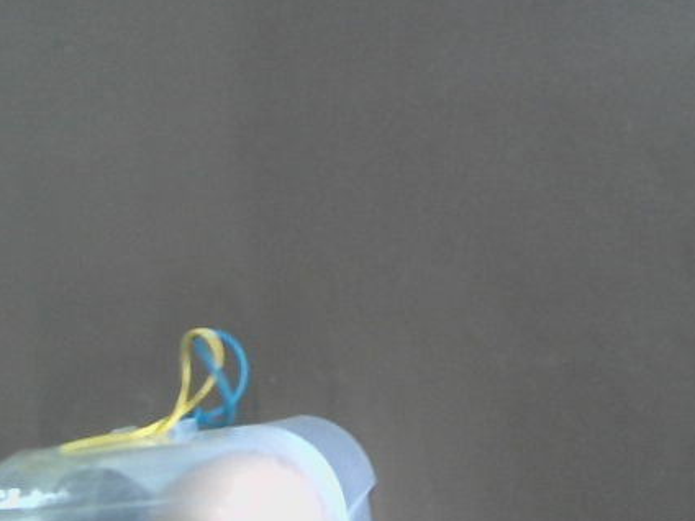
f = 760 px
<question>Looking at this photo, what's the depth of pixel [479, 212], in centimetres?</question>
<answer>approx. 21.6 cm</answer>
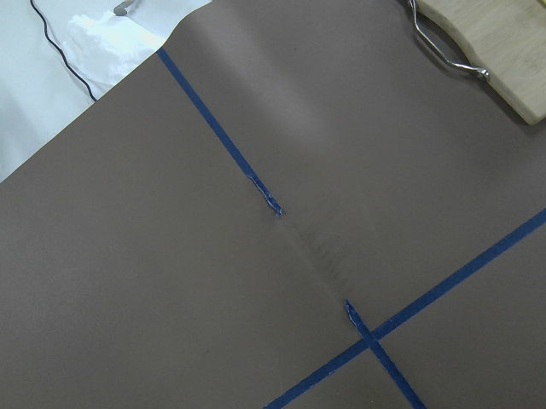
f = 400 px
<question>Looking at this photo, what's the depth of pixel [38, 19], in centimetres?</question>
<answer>approx. 67.1 cm</answer>
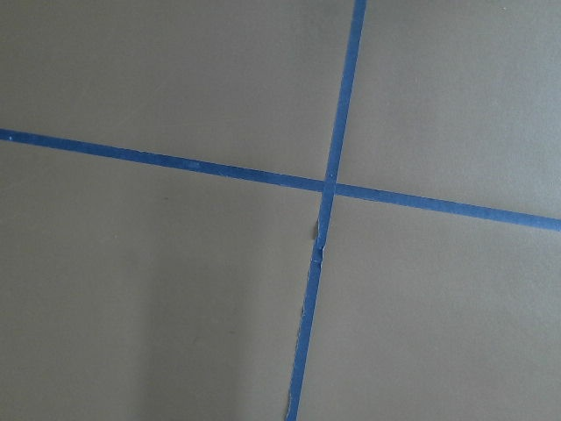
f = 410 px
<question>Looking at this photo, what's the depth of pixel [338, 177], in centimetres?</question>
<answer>approx. 35.3 cm</answer>
